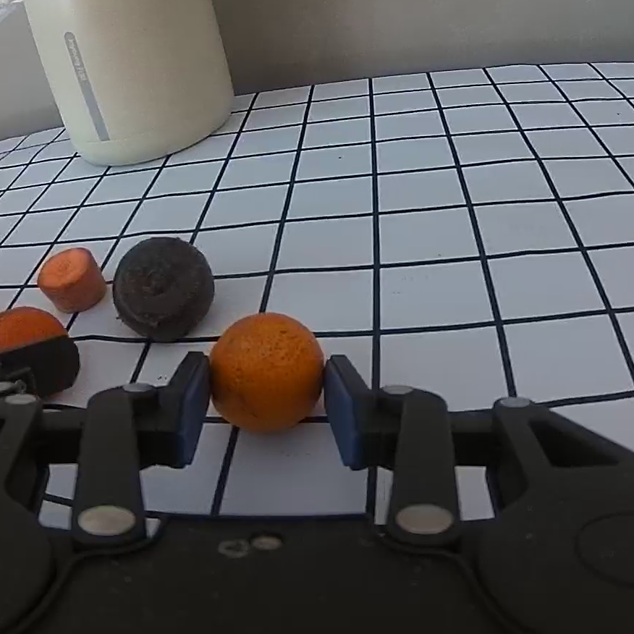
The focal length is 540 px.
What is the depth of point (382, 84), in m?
0.40
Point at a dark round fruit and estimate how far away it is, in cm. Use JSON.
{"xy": [162, 284], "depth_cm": 21.1}
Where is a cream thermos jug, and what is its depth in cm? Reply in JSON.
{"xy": [118, 3], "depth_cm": 30.6}
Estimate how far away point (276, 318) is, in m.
0.15
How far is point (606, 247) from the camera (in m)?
0.20
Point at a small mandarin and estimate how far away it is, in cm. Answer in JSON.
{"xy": [266, 362], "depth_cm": 13.5}
